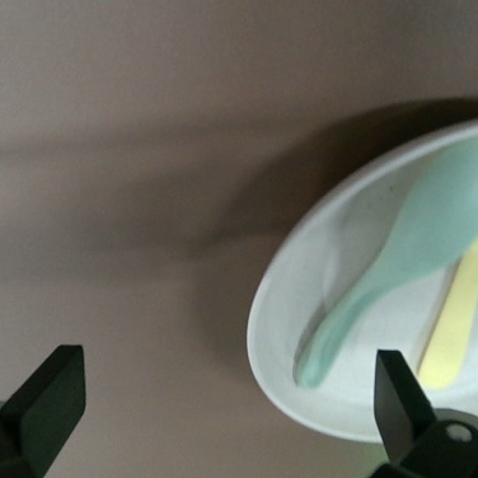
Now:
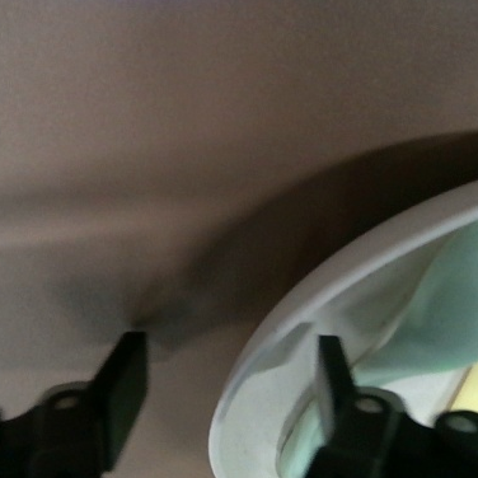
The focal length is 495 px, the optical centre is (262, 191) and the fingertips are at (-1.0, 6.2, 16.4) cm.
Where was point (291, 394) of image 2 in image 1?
[306, 310]
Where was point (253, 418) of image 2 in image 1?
[277, 326]
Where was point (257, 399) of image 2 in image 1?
[281, 304]
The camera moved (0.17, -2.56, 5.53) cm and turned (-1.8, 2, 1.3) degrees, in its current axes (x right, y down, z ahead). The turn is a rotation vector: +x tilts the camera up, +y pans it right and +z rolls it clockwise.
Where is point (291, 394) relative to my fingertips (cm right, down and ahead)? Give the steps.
Match in image 1: (306, 310)
Lens distortion: small
Without the rotation = (306, 310) rotated by (1.8, -2, -1.3) degrees = (291, 293)
Disparity in y = 293 - 394 = -101 px
Pixels from centre = 293 - 191 = 102 px
Depth = (focal length * move down - pixels from centre * move ahead) / disparity = (495 * (-2.56) - 102 * 5.53) / (-101) = (-1267.2 - 564.06) / (-101) = -1831.26 / (-101) = 18.1 cm
Right of the camera = (x - centre x) * depth / focal length = (291 - 262) * 18.1 / 495 = 1.1 cm
Down from the camera = (y - centre y) * depth / focal length = (394 - 191) * 18.1 / 495 = 7.4 cm
From the fingertips = (right, down, depth) - fingertips = (1.1, 7.4, 18.1) - (-1.0, 6.2, 16.4) = (2.1, 1.2, 1.7) cm
Between the fingers? no
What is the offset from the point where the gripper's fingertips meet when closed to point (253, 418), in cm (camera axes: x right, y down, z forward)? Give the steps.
Match in image 1: (277, 326)
Lens distortion: small
Without the rotation = (277, 326) rotated by (1.8, -2, -1.3) degrees = (263, 309)
Disparity in y = 309 - 418 = -109 px
Pixels from centre = 309 - 191 = 118 px
Depth = (focal length * move down - pixels from centre * move ahead) / disparity = (495 * (-2.56) - 118 * 5.53) / (-109) = (-1267.2 - 652.54) / (-109) = -1919.74 / (-109) = 17.6 cm
Right of the camera = (x - centre x) * depth / focal length = (253 - 262) * 17.6 / 495 = -0.3 cm
Down from the camera = (y - centre y) * depth / focal length = (418 - 191) * 17.6 / 495 = 8.1 cm
From the fingertips = (right, down, depth) - fingertips = (-0.3, 8.1, 17.6) - (-1.0, 6.2, 16.4) = (0.7, 1.9, 1.2) cm
Between the fingers? no
